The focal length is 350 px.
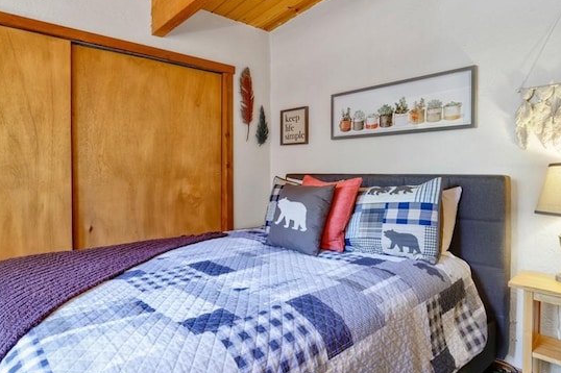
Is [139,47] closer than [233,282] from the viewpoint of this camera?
No

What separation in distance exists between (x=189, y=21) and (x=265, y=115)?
98 centimetres

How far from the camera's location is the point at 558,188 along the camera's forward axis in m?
1.52

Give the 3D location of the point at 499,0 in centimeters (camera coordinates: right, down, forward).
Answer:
(116, -99, 193)

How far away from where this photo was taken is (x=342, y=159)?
2661 millimetres

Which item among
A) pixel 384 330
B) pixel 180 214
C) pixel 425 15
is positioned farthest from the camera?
pixel 180 214

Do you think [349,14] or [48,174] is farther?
[349,14]

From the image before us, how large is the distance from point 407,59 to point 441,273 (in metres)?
1.39

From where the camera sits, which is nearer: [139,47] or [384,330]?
[384,330]

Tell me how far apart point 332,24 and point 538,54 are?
139 centimetres

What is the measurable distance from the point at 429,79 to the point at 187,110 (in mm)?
1679

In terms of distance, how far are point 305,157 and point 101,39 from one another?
169 centimetres

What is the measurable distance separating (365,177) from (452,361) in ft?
3.95

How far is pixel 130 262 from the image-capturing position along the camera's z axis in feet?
4.84

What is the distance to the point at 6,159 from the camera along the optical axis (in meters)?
1.87

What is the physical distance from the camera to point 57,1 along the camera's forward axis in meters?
2.01

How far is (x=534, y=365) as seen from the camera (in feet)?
5.50

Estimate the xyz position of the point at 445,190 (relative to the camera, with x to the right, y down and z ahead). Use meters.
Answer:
(0.92, 0.02, 1.99)

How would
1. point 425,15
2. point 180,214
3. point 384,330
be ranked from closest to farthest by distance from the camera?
point 384,330 < point 425,15 < point 180,214

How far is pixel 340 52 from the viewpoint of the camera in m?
2.65

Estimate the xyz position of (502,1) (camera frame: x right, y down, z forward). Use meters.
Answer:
(1.17, -0.98, 1.92)

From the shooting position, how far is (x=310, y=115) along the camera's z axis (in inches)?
113

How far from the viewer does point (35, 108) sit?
195 centimetres
